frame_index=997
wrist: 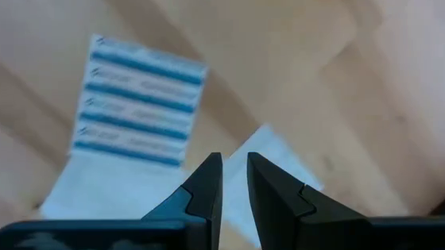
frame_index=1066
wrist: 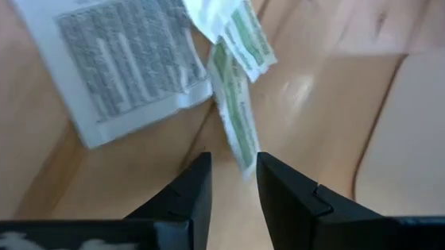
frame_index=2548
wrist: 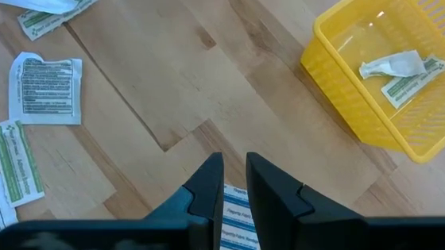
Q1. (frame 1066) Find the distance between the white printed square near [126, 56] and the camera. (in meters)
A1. 0.085 m

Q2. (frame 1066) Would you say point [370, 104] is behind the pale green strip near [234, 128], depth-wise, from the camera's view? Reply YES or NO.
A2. YES

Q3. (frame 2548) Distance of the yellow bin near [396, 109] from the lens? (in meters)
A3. 0.226 m

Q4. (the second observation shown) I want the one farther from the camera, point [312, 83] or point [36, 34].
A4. point [312, 83]

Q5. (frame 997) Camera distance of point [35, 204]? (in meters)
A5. 0.138 m

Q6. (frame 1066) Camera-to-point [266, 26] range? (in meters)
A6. 0.118 m

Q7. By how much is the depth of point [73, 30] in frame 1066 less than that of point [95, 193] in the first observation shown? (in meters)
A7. 0.067 m

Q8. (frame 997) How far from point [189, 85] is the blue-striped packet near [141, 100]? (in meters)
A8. 0.027 m

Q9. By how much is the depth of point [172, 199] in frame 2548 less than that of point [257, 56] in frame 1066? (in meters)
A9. 0.050 m

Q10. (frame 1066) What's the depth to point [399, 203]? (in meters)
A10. 0.150 m

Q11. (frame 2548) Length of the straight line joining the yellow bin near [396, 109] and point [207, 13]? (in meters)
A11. 0.182 m

